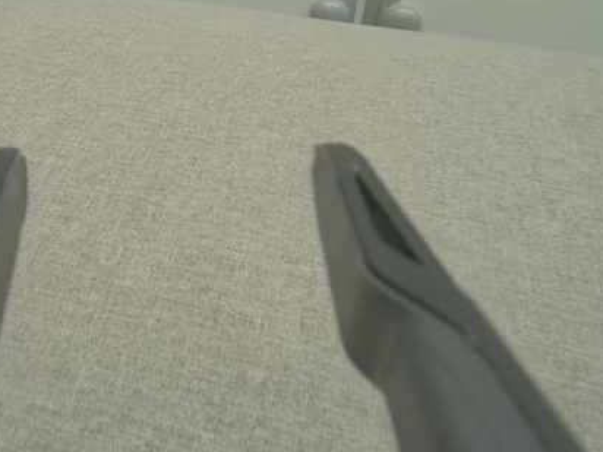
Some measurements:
- How far is pixel <586, 68> from where the picture was taken?
- 0.418 meters
- I want to know how far pixel <221, 166> is from pixel <452, 104>.
- 0.126 meters
- I'd like the distance from the camera to pixel <221, 166>.
- 0.295 meters
- Figure out whether pixel <91, 448> or pixel <452, 104> is nearer the camera.
- pixel <91, 448>
- With pixel <385, 294> as zero, what's the depth of pixel <394, 123>?
- 0.252 meters
- What's the range from the camera to pixel <583, 91>?
- 0.392 meters
- Distance from pixel <586, 68> to pixel <583, 91>?
- 0.034 meters
